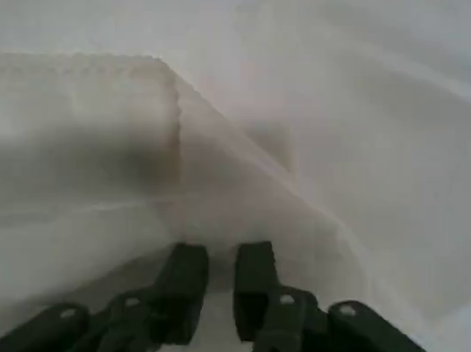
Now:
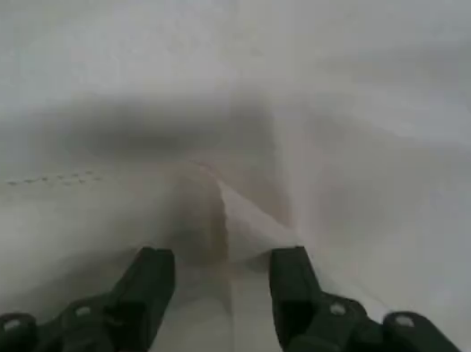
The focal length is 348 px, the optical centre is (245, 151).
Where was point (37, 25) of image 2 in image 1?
out of view
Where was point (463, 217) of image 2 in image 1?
[463, 164]
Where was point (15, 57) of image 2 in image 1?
out of view
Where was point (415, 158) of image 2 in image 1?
[418, 93]
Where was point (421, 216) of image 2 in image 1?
[421, 156]
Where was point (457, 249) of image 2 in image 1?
[456, 198]
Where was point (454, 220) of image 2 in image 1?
[454, 166]
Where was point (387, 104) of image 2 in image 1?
[392, 30]
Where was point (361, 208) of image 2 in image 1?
[362, 137]
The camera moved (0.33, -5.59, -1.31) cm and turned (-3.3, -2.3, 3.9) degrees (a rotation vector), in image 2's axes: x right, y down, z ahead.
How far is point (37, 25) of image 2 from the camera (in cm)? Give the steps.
In image 1: out of view, so can't triangulate
Depth: about 14.5 cm
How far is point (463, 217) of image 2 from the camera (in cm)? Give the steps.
In image 1: (463, 164)
Lens distortion: small
Corrected for the turn = (463, 164) rotated by (3.3, 2.3, -3.9) degrees = (483, 128)
Shift in y = 128 - 217 = -89 px
Pixels from centre = 128 - 151 = -23 px
Depth = (focal length * move down - pixels from centre * move ahead) / shift = (348 * (-5.59) - (-23) * (-1.31)) / (-89) = (-1945.32 - 30.13) / (-89) = -1975.45 / (-89) = 22.2 cm
